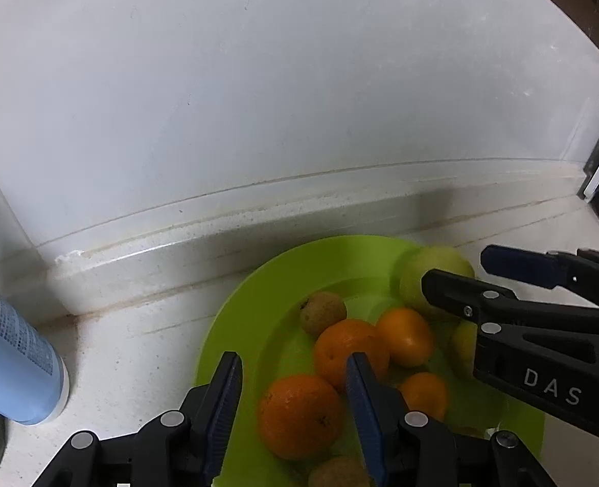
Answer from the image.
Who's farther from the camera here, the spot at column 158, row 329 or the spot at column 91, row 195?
The spot at column 158, row 329.
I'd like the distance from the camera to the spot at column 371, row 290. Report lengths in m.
Approx. 0.211 meters.
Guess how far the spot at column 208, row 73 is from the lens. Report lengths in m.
Approx. 0.134 meters.
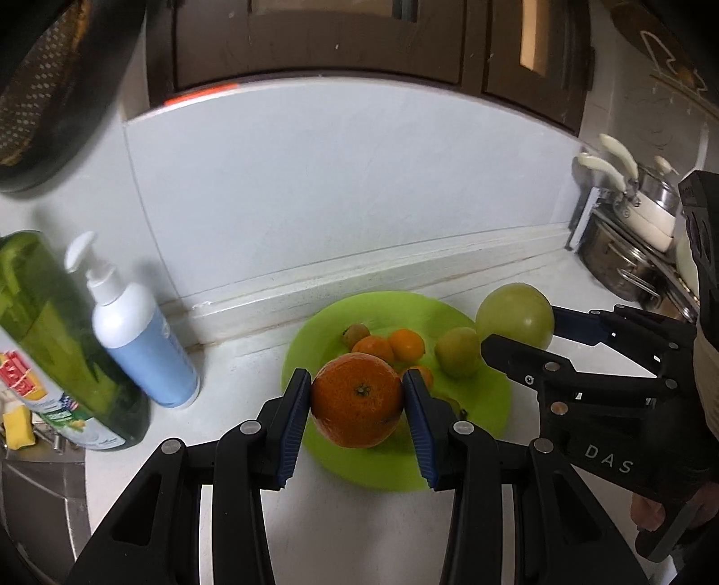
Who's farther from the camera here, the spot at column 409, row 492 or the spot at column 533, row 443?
The spot at column 409, row 492.
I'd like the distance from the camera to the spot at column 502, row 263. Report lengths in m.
Approx. 0.416 meters.
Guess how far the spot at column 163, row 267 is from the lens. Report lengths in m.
Approx. 0.219 meters.
